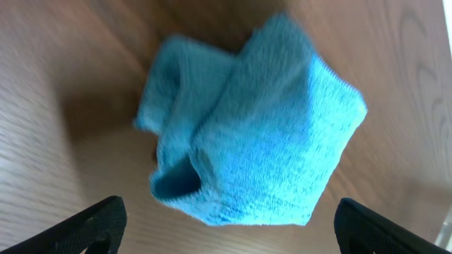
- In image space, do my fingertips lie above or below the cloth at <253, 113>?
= below
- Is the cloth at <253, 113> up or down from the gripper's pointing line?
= up
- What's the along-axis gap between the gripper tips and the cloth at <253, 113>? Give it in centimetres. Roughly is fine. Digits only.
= 5
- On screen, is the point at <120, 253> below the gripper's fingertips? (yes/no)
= yes
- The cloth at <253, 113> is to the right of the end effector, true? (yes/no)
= yes
